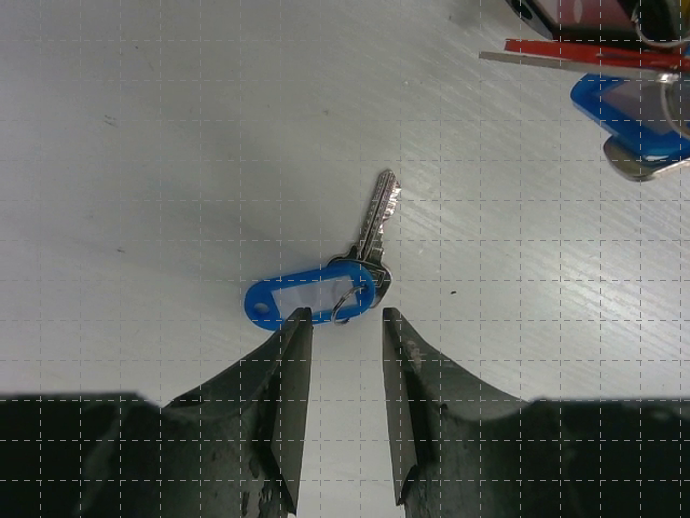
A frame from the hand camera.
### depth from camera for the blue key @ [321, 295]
The depth is 157 mm.

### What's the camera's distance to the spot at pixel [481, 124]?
Roughly 129 mm from the viewpoint.

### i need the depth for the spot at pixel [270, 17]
111 mm from the camera.

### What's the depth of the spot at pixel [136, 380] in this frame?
That's 173 mm.

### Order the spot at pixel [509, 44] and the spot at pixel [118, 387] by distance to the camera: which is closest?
the spot at pixel [509, 44]

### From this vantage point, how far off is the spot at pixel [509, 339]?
176 mm or so.

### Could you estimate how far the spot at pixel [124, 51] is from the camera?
Close to 112 mm.

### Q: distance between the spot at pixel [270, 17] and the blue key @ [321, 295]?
I'd say 91 mm.

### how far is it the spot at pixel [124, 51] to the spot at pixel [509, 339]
168 mm

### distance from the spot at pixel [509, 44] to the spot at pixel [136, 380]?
Around 178 mm.

